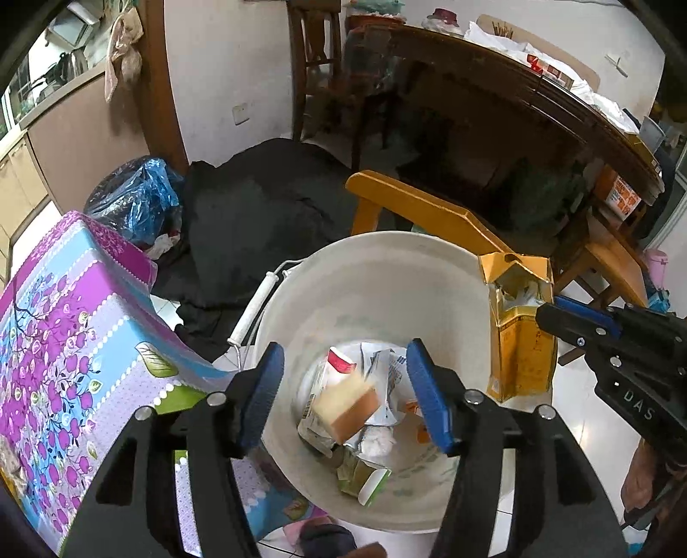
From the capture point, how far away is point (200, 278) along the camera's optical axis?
0.716 meters

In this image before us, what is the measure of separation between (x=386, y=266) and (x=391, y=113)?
53.10 inches

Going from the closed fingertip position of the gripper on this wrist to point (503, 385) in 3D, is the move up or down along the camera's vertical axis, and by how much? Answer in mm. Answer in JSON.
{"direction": "down", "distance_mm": 37}

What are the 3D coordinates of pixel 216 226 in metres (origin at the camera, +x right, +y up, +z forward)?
(-0.395, 0.173, 0.719)

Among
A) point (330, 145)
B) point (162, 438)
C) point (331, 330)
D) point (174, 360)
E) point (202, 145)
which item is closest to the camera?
point (162, 438)

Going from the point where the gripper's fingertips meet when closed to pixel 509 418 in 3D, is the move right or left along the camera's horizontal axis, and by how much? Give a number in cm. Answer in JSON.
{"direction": "right", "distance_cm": 5.2}

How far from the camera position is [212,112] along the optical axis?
79.8 cm

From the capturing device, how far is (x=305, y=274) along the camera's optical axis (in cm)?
20.6

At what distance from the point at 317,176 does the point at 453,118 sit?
53.7 cm

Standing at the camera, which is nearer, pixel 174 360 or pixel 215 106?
pixel 174 360

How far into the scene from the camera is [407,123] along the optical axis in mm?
1208

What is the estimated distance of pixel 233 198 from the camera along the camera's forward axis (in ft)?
2.477

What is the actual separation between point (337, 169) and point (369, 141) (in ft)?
1.996

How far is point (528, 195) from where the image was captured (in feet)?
2.958

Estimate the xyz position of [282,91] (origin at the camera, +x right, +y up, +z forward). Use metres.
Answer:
(-0.319, 0.959, 1.030)

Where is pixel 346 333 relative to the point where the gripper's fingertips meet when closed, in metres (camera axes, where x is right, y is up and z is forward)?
(0.000, -0.035, 0.234)

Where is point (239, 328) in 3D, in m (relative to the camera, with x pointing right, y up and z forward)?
(-0.082, -0.035, 0.189)

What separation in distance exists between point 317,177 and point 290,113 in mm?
612

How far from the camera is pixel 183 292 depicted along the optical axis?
0.730m

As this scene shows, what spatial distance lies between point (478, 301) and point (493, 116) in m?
0.524

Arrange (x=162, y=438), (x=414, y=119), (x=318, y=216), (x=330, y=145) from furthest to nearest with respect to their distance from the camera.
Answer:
(x=330, y=145) > (x=414, y=119) > (x=318, y=216) > (x=162, y=438)

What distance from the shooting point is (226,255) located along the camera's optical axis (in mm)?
700

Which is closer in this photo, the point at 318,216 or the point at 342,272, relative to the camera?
the point at 342,272

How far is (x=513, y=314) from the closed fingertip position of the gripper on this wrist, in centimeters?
10.8

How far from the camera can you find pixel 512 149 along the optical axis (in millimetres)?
495

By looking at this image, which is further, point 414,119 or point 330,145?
point 330,145

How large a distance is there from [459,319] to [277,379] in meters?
0.231
